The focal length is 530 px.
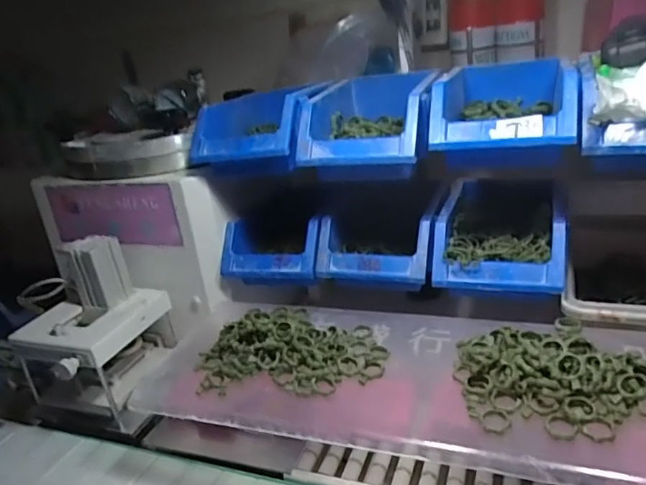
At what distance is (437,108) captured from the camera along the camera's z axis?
483 millimetres

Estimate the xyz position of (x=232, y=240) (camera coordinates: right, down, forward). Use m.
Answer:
(-0.108, -0.002, 0.635)

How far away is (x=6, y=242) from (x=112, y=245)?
56.3cm

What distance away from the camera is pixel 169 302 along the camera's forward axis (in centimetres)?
65.0

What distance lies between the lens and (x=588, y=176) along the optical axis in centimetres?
59.4

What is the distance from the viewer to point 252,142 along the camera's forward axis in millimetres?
552

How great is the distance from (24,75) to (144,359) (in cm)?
67.4

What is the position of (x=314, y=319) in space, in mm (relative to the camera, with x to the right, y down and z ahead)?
(-8, 79, 541)

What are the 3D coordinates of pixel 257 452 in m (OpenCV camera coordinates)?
(-0.065, 0.209, 0.524)

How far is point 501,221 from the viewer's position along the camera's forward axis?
56.3 centimetres

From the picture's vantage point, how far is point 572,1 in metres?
0.757

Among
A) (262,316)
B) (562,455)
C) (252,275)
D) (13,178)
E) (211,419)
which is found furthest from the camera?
(13,178)

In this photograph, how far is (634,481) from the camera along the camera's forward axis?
1.418 feet

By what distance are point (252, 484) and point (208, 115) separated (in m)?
0.381

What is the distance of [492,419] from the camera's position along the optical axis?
0.381 m

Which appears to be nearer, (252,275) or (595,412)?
(595,412)

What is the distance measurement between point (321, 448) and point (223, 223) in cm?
28.3

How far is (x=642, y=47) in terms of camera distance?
17.11 inches

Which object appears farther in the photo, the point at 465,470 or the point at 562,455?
the point at 465,470

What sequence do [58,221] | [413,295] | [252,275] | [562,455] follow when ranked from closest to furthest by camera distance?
[562,455] < [252,275] < [58,221] < [413,295]

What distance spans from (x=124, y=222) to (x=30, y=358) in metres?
0.184

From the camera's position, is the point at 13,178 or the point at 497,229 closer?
the point at 497,229

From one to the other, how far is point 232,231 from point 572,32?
574mm
